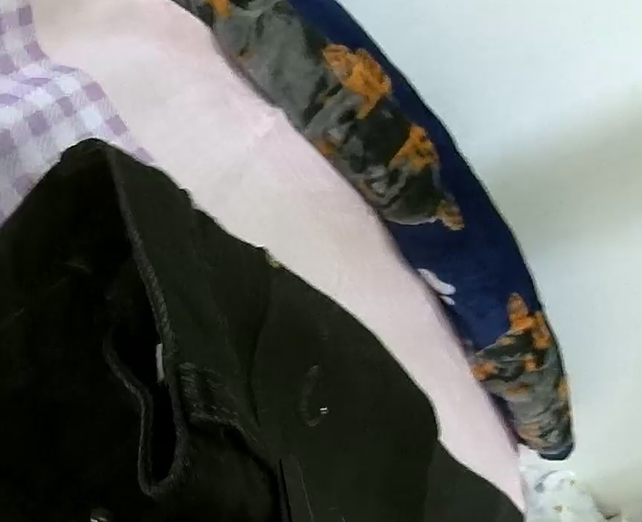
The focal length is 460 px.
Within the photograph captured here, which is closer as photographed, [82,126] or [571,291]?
[82,126]

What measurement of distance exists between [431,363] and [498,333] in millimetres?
140

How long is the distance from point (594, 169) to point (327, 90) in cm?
41.5

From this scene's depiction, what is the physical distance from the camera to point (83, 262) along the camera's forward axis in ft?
0.579

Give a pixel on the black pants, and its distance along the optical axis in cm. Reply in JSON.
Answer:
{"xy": [60, 354], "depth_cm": 15.6}

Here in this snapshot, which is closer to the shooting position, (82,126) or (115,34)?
(82,126)

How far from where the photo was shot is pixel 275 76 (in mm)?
409

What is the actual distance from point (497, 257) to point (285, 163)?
0.298m

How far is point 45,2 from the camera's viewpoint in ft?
0.741

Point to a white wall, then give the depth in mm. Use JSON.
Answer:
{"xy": [573, 33], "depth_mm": 468}

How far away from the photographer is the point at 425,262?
21.38 inches

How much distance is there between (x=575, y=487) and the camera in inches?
40.47

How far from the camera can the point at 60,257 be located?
0.562ft

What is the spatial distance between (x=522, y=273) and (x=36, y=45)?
1.920 feet

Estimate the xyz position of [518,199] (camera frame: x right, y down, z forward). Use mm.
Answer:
(292, -99, 629)

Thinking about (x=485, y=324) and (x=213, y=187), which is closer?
(x=213, y=187)

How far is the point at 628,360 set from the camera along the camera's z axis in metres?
0.763

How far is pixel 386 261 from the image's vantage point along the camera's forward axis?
505 mm

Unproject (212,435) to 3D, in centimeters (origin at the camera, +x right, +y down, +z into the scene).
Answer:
(-2.2, 3.6, 8.9)
